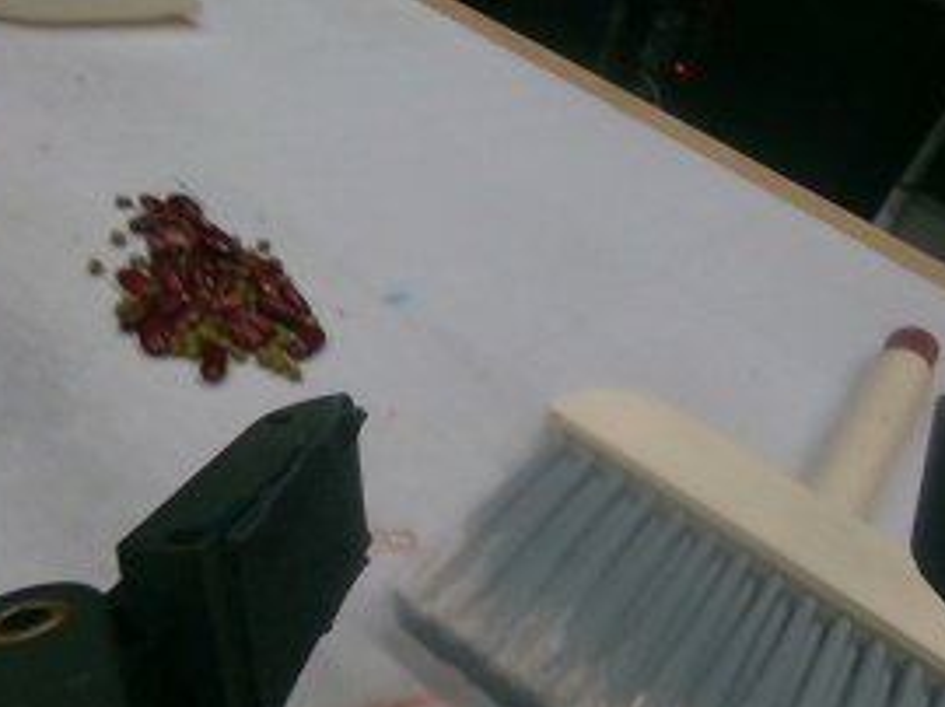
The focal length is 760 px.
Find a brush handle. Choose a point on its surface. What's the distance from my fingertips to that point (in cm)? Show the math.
Where the fingertips would meet: pixel (639, 460), depth ≈ 11.2 cm
Brush handle: pixel (883, 407), depth ≈ 28.3 cm
Forward = object depth - fingertip depth = 28.3 - 11.2 = 17.1 cm
Right of the fingertips ≈ 10.4 cm
Down from the fingertips ≈ -1.0 cm
Total distance = √(forward² + right² + down²) = √(17.1² + 10.4² + (-1.0)²) = 20.0 cm
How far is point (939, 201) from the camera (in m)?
1.58
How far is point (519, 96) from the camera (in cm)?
44.7
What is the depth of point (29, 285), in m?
0.22
